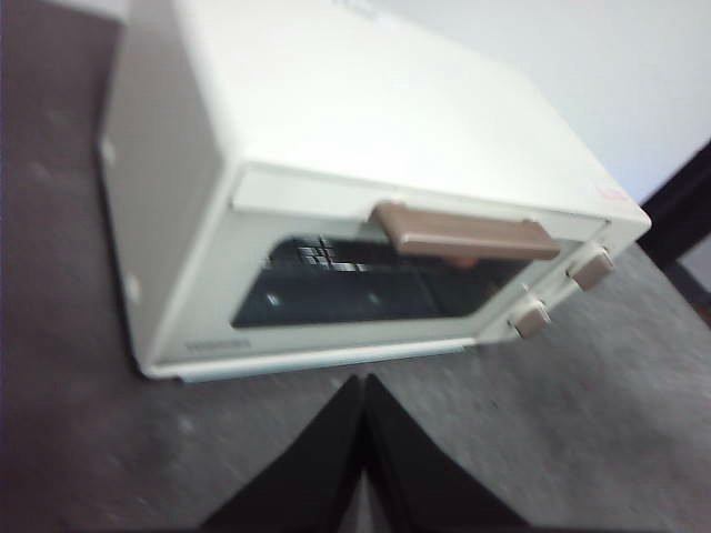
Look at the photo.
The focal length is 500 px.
Question: What is the handle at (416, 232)'s position relative to the fingertips, in the tool frame?
Answer: Right 25 mm, up 0 mm, forward 133 mm.

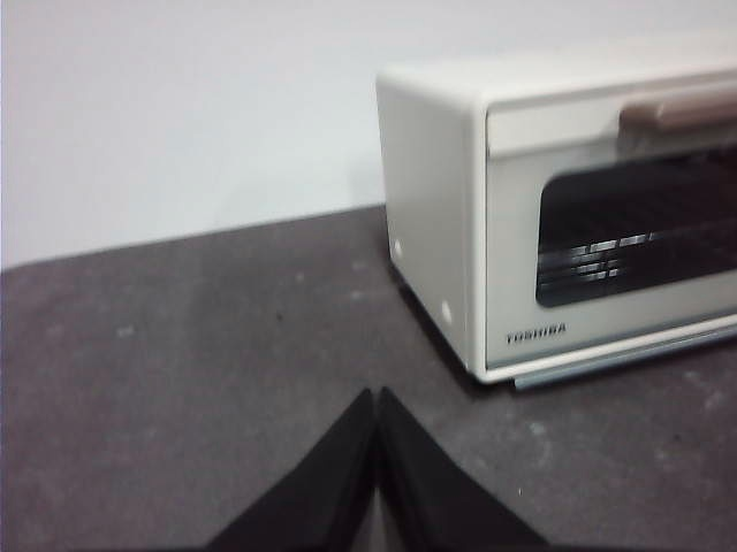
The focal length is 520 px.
Question: What is the handle's position relative to the fingertips, in the tool frame?
Answer: Right 152 mm, up 57 mm, forward 161 mm.

